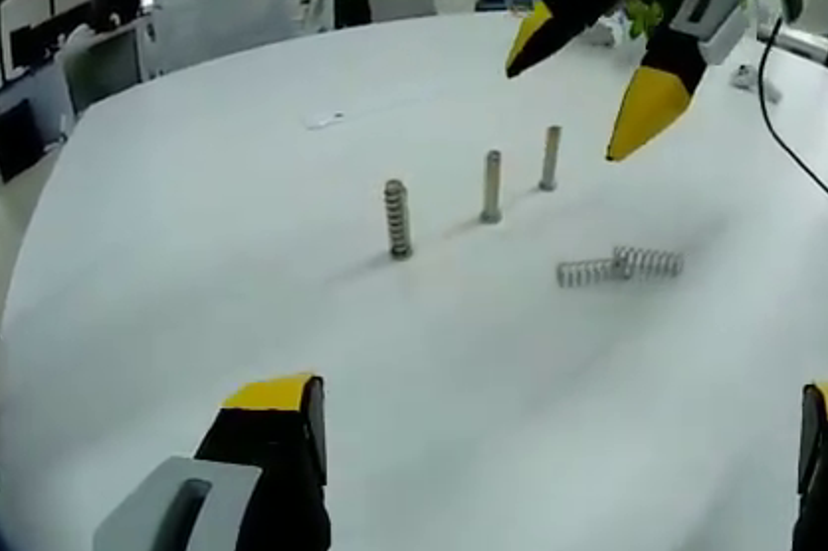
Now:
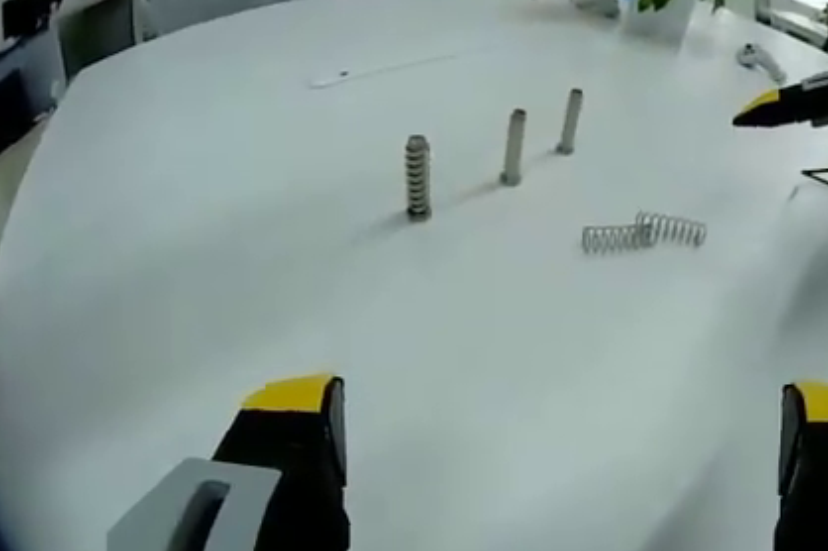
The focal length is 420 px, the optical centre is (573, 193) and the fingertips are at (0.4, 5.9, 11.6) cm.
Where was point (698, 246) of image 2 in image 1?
[675, 277]
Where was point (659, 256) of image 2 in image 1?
[636, 289]
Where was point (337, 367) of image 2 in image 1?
[317, 371]
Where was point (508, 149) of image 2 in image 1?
[486, 189]
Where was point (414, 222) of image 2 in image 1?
[397, 262]
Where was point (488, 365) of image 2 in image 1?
[462, 396]
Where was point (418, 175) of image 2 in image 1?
[398, 217]
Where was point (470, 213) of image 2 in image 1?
[452, 251]
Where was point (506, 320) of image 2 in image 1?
[480, 353]
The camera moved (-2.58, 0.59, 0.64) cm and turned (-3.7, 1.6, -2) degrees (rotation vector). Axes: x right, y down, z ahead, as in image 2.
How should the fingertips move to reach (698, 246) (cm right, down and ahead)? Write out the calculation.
Same point in image 1: (675, 277)
Lens distortion: small
Without the rotation = (675, 277) rotated by (3.7, -1.6, 2) degrees = (659, 252)
Shift in x = 659 − 698 = -39 px
Pixels from centre = 659 − 573 = 86 px
Depth = (focal length × move right − pixels from centre × move ahead) ÷ shift = (420 × (-2.58) − 86 × 0.64) ÷ (-39) = (-1083.6 − 55.04) ÷ (-39) = -1138.64 ÷ (-39) = 29.2 cm
Right of the camera ≈ 9.0 cm
Down from the camera ≈ 3.8 cm
From the fingertips = (right, down, depth) − fingertips = (9.0, 3.8, 29.2) − (0.4, 5.9, 11.6) = (8.6, -2.1, 17.6) cm
Between the fingers? no
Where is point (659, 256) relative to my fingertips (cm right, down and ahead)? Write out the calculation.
Same point in image 1: (636, 289)
Lens distortion: small
Without the rotation = (636, 289) rotated by (3.7, -1.6, 2) degrees = (620, 262)
Shift in x = 620 − 659 = -39 px
Pixels from centre = 620 − 573 = 47 px
Depth = (focal length × move right − pixels from centre × move ahead) ÷ shift = (420 × (-2.58) − 47 × 0.64) ÷ (-39) = (-1083.6 − 30.08) ÷ (-39) = -1113.68 ÷ (-39) = 28.6 cm
Right of the camera ≈ 6.0 cm
Down from the camera ≈ 4.4 cm
From the fingertips = (right, down, depth) − fingertips = (6.0, 4.4, 28.6) − (0.4, 5.9, 11.6) = (5.6, -1.5, 17.0) cm
Between the fingers? no
